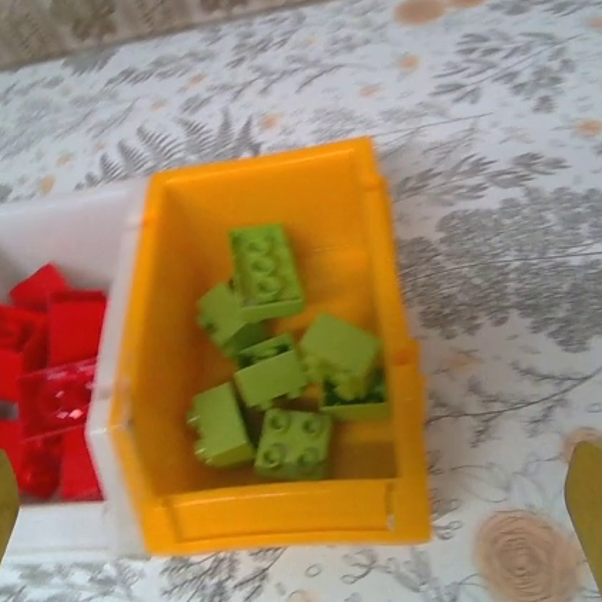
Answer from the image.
Input: Suppose the red legos at pixel (x=39, y=360) and a cup placed at the exact middle of the image trade positions. Which way does the red legos at pixel (x=39, y=360) travel, left or right?
Output: Right.
Input: From the camera's view, to catch the green legos at pixel (x=281, y=360) before it topples sideways into the red legos at pixel (x=39, y=360), put the support on its right or left side?
Output: Left.
